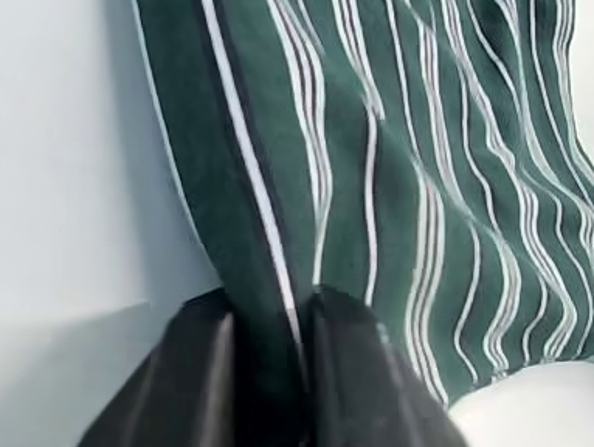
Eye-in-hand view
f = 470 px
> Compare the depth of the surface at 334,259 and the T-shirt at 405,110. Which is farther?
The farther one is the T-shirt at 405,110.
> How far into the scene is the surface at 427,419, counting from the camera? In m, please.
I'd estimate 0.061 m.
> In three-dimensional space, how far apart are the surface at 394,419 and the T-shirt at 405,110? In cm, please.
It comes to 12.8 cm.
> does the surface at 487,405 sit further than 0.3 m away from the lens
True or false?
false
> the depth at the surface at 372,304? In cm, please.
Maybe 11.7 cm.
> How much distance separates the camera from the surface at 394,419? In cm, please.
It's 6.0 cm away.
